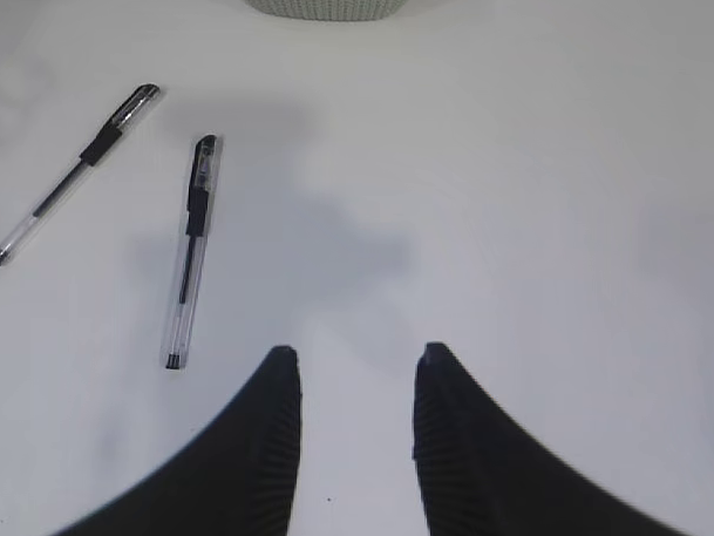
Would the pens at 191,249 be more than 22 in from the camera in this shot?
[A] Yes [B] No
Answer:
[B]
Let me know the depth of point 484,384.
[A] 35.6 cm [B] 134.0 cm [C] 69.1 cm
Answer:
[A]
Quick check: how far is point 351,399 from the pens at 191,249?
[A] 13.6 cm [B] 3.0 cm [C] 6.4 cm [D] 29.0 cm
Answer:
[A]
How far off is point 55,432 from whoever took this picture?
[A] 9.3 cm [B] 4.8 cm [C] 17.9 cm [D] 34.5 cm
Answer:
[D]
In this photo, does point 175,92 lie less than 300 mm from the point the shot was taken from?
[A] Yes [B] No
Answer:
[B]
